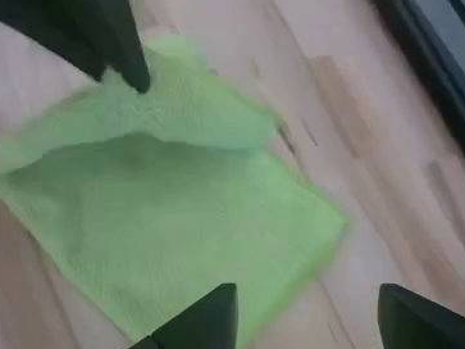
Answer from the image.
Q1. how much left or right till im lined up with the lime towel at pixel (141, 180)
Use cm. Tell me briefly.
A1. 9.2 cm to the left, roughly.

Q2. How far must the end effector move forward until its tips are level with the lime towel, in cm? Tell me briefly.
A2. Approx. 16.3 cm.

